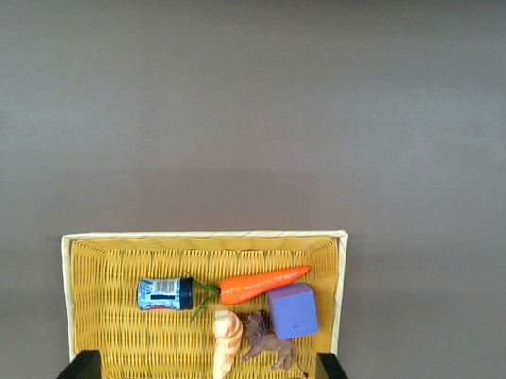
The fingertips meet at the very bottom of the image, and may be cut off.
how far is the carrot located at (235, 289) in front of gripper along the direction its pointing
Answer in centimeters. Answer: 36.6 cm
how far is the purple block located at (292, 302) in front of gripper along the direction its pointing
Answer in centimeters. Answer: 34.1 cm
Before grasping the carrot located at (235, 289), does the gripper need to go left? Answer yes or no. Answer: no
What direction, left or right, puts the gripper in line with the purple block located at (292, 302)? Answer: right
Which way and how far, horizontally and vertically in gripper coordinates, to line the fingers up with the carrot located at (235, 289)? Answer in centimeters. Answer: right 1.3 cm, then down 7.4 cm
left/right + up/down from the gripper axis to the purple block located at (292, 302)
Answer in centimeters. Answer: right 9.2 cm, then down 8.5 cm
